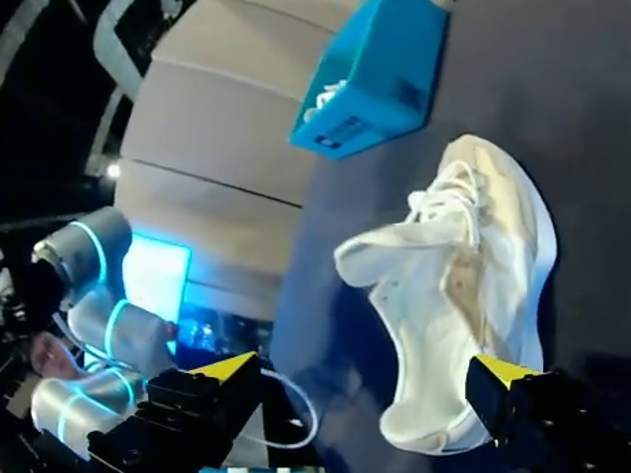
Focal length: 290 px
please estimate depth for the point at (445,372) 0.18 m
How far away from the viewer does the point at (203,210) sit? 1.90 m
When you look at this photo, can you tell me which of the two, the point at (515,403) or the point at (224,63), is positioned farther away from the camera that took it? The point at (224,63)
